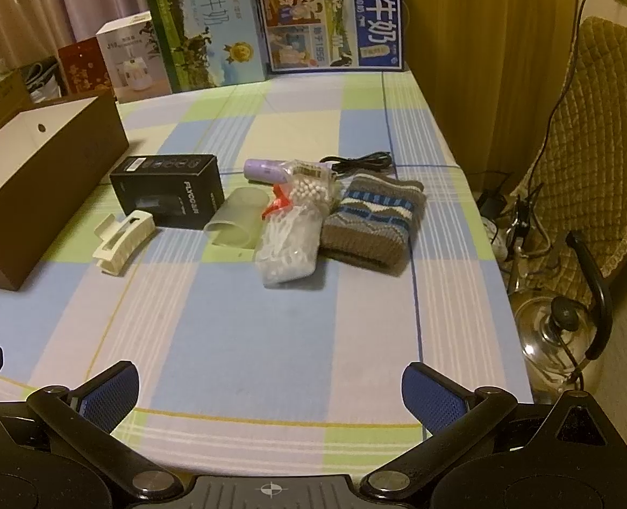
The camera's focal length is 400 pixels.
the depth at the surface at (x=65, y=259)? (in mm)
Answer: ~438 millimetres
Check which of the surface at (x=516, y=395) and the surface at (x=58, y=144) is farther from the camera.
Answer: the surface at (x=58, y=144)
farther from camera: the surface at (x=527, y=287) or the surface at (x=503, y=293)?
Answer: the surface at (x=527, y=287)
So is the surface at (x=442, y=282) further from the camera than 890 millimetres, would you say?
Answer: no
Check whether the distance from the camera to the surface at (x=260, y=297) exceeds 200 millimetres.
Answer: yes
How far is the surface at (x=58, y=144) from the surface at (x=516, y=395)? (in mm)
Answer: ~598 millimetres
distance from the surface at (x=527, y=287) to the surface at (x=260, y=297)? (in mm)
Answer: ~423 millimetres
